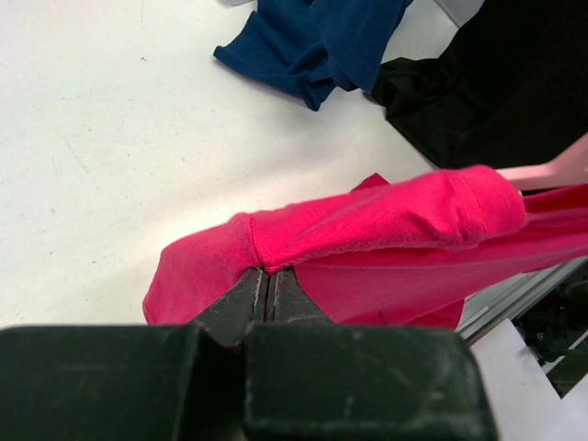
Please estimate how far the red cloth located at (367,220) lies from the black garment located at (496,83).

23.3 in

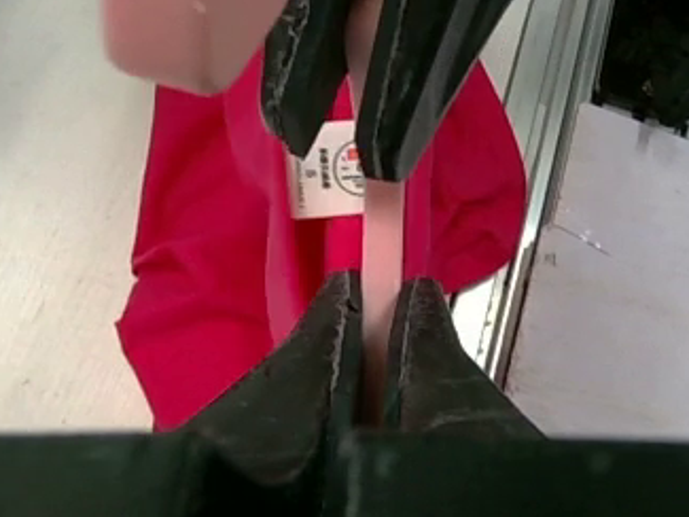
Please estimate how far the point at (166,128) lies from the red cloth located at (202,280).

4.0 in

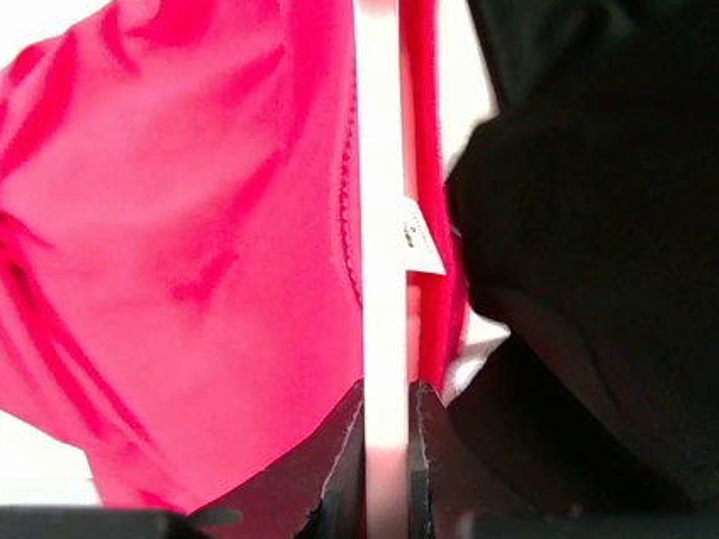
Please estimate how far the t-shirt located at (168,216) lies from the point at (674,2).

10.9 in

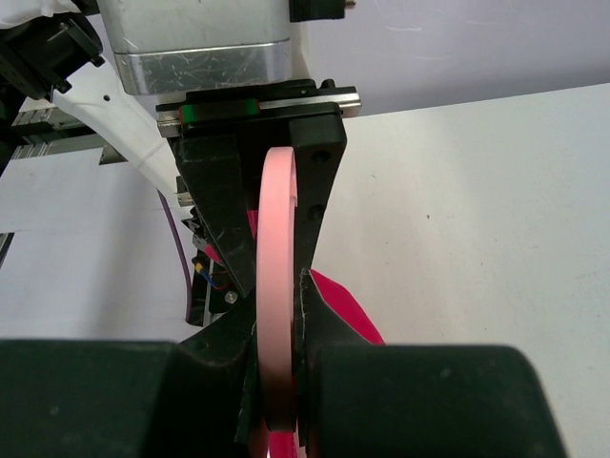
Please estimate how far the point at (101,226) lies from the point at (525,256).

28.0 in

